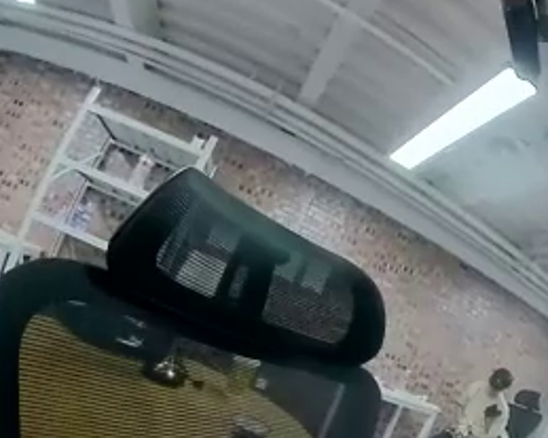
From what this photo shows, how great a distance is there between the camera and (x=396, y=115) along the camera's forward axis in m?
2.647

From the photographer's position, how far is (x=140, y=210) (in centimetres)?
29.3

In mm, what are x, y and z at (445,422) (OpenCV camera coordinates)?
(1999, 2288, 2904)

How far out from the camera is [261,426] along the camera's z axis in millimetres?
352

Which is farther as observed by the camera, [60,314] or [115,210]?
[115,210]

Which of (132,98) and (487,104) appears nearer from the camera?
(487,104)

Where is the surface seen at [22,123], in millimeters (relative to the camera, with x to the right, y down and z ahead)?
(-2372, -1003, 2703)

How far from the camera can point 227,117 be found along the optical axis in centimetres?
303.4

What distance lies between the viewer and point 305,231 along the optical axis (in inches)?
117.65

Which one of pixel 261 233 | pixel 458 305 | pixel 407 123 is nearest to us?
pixel 261 233

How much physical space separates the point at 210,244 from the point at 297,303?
13.3 centimetres

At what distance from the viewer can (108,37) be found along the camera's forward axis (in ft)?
8.619

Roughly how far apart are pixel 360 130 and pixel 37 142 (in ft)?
9.925

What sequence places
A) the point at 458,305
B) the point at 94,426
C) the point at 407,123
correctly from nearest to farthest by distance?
the point at 94,426 < the point at 407,123 < the point at 458,305

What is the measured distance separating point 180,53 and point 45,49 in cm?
161.8

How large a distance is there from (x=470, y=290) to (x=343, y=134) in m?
2.332

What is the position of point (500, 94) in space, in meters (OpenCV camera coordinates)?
(1.060, -0.652, 1.342)

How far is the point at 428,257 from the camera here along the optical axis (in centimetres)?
321.1

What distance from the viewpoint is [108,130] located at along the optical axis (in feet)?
8.620

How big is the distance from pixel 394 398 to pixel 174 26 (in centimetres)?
386.1

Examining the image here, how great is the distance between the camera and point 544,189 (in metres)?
2.320

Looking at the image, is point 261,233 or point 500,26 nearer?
point 261,233

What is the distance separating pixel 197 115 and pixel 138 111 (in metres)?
0.554
